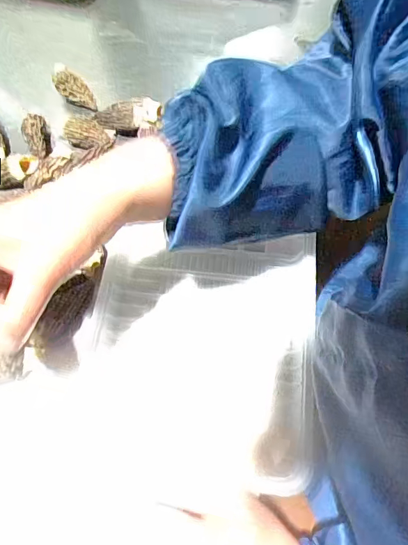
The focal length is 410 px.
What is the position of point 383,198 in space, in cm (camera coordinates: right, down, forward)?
(13.6, -5.6, 31.2)

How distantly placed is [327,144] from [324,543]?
28.9 cm

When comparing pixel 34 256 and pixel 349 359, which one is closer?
pixel 349 359

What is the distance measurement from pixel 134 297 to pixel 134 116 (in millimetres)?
224

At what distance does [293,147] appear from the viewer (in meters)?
0.273

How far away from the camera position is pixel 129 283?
423 millimetres

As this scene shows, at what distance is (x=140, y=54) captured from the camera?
57.7 cm

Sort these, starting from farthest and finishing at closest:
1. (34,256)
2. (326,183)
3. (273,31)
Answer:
1. (273,31)
2. (326,183)
3. (34,256)

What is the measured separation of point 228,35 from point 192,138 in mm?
491

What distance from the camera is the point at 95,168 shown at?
0.885ft

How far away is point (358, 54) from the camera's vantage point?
269 mm

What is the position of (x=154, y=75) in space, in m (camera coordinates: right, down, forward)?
(-0.068, -0.274, 0.572)

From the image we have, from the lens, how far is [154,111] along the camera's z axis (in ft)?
1.599

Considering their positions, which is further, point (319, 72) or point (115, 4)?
point (115, 4)

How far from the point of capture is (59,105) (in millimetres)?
551

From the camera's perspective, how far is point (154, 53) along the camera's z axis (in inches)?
22.75

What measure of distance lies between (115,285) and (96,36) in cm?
40.9

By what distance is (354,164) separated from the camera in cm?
29.2

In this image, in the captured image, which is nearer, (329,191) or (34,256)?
(34,256)

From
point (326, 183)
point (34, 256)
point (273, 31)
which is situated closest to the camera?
point (34, 256)

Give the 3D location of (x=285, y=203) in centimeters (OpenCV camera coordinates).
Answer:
(5.9, -5.0, 29.8)

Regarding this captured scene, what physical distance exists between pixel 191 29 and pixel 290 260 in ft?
1.518

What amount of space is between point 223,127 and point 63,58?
427mm
